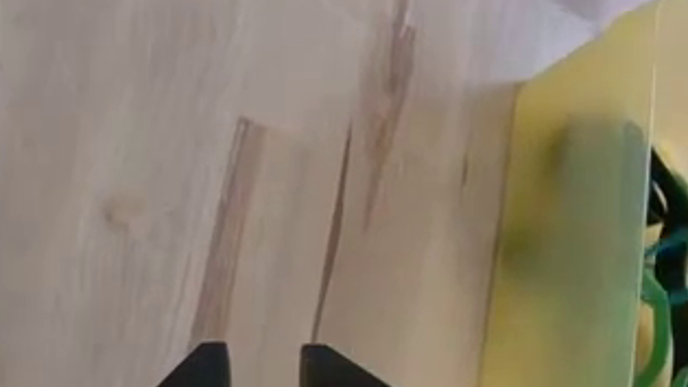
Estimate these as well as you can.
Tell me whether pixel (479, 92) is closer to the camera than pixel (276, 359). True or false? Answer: False
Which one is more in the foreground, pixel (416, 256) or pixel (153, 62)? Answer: Pixel (153, 62)
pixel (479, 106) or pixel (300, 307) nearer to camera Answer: Pixel (300, 307)
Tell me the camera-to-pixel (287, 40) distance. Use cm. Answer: 26.2 centimeters
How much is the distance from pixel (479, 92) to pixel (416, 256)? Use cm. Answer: 7.9 centimeters
